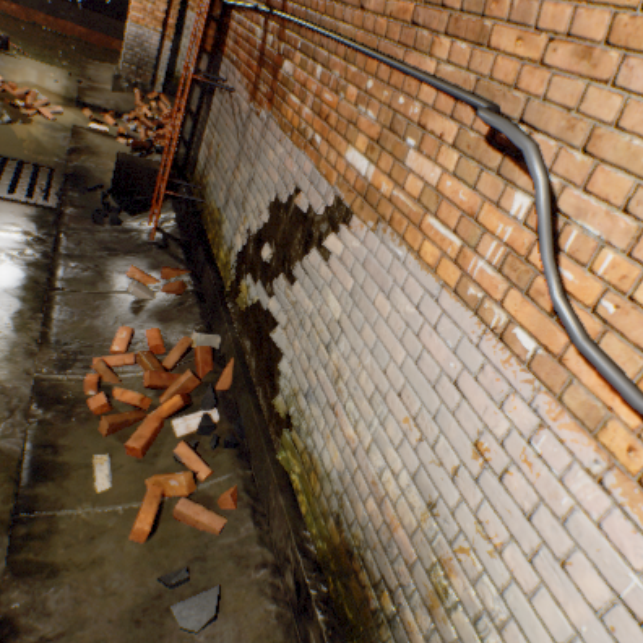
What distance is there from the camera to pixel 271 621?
2690 mm

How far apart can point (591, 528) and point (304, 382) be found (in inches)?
76.4

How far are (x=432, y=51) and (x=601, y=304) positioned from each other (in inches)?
55.3

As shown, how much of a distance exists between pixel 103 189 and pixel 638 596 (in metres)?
7.32

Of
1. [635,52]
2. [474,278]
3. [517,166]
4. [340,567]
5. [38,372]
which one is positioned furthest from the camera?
[38,372]

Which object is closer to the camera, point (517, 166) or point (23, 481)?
point (517, 166)

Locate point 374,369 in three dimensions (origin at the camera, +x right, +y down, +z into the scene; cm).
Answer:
(26, 23, 254)

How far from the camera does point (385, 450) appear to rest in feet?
7.82

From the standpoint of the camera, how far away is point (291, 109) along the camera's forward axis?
3865 millimetres

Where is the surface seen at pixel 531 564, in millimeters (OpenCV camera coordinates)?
(657, 758, 1638)

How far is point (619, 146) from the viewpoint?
146 cm

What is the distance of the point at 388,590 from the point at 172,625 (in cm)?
123

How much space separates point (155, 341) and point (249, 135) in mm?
2063

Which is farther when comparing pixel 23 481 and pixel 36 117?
pixel 36 117

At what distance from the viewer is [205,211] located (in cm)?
594

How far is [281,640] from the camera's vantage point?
261 centimetres

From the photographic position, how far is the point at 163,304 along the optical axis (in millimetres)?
4996

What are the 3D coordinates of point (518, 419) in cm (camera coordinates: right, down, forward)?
(65, 33, 174)

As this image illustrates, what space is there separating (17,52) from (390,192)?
24.4 metres

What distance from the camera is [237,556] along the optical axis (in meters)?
2.98

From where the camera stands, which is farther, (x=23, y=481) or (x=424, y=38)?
(x=23, y=481)

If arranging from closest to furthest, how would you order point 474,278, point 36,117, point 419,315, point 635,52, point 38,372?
point 635,52 < point 474,278 < point 419,315 < point 38,372 < point 36,117

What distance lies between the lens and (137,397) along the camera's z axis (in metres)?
3.84
